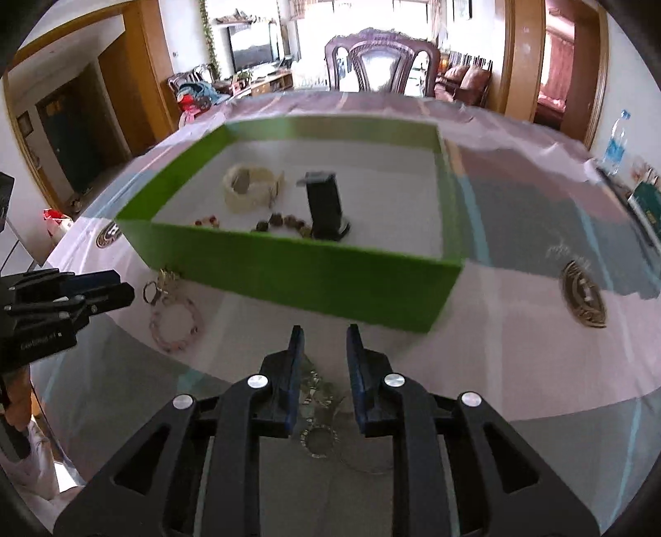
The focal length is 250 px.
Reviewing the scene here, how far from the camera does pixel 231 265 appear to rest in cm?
16.3

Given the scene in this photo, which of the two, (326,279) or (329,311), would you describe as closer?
(326,279)

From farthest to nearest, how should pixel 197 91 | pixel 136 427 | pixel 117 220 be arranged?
pixel 197 91, pixel 117 220, pixel 136 427

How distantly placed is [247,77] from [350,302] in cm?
421.4

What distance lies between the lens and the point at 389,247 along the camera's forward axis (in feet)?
0.69

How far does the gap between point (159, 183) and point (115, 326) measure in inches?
6.15

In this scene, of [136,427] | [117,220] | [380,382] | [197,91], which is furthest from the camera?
[197,91]

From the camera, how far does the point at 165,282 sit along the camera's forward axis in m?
0.20

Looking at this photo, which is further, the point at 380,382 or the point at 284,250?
the point at 284,250

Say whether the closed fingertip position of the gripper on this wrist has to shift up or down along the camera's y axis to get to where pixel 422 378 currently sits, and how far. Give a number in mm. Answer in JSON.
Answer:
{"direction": "down", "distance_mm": 34}

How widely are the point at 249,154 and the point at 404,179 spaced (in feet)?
0.69

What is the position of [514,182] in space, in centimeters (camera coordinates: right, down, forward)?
(25.7, -11.8, 26.5)

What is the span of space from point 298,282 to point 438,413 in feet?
0.36

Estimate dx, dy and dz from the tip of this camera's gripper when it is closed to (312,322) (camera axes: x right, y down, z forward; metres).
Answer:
(-0.011, 0.001, 0.047)

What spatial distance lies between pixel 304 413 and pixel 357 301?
77 mm

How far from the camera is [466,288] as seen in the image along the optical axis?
18.2cm

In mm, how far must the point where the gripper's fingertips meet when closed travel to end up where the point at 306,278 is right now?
38

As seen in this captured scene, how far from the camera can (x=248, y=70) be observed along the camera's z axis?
10.028 ft

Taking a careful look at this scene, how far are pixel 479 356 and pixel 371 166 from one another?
238 mm

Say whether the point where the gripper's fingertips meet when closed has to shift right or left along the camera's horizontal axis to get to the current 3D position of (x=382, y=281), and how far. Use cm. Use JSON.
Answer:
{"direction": "right", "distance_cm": 2.7}

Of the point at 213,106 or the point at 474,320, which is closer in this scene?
the point at 474,320

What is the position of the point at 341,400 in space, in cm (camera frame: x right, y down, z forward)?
(0.9, 8.0, 14.0)

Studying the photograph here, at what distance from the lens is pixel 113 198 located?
1.207 ft

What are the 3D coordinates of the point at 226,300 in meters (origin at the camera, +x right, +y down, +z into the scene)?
(-0.082, 0.026, 0.195)

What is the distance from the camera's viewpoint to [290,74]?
3768mm

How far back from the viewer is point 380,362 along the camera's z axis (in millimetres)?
92

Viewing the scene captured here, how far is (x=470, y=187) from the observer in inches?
10.51
